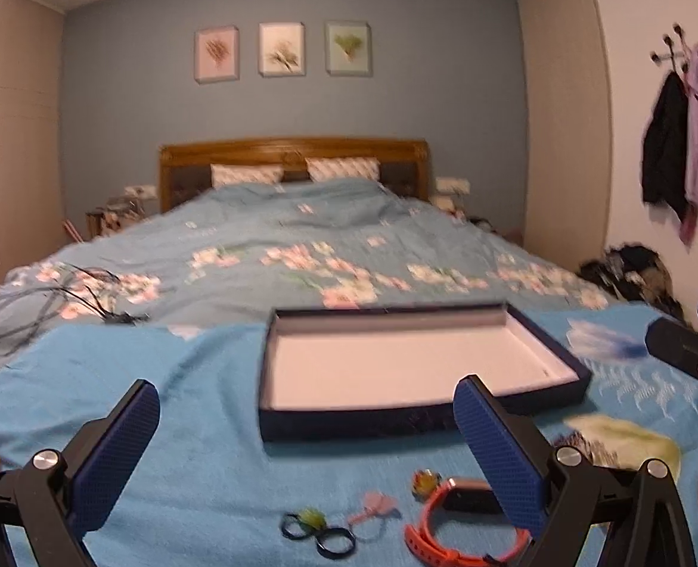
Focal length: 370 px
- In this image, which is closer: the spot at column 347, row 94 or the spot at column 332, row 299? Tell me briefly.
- Closer: the spot at column 332, row 299
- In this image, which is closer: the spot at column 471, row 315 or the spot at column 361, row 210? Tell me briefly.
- Closer: the spot at column 471, row 315
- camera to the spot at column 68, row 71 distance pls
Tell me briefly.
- About 1.87 metres.
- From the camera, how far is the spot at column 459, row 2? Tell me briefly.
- Somewhere near 2.05 metres.
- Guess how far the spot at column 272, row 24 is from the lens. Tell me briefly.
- Somewhere near 2.01 metres.
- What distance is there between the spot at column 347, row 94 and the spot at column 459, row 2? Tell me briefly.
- Approximately 1.22 metres.
